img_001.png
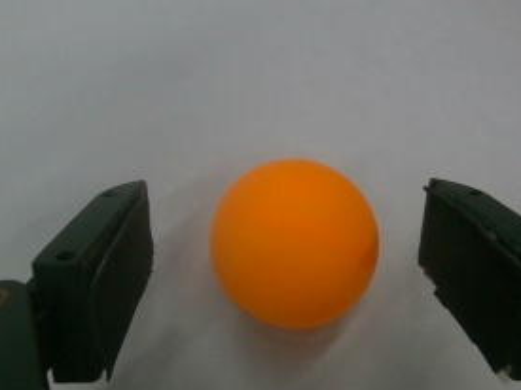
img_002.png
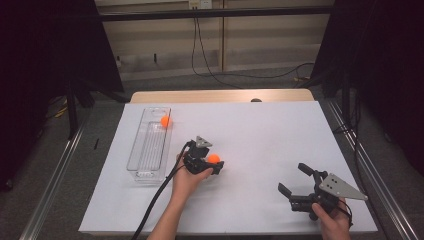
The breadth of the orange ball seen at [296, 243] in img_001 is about 1.5 inches.
